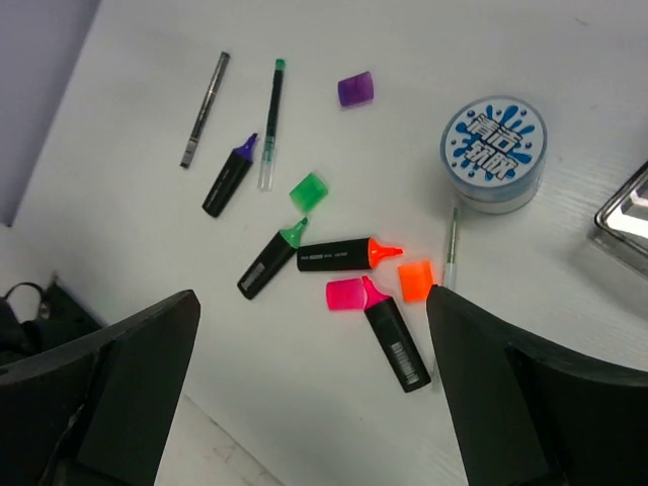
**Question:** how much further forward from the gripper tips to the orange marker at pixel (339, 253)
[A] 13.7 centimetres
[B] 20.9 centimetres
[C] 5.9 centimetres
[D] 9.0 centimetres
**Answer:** A

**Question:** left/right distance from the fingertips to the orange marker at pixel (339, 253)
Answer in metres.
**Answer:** Right by 0.018 metres.

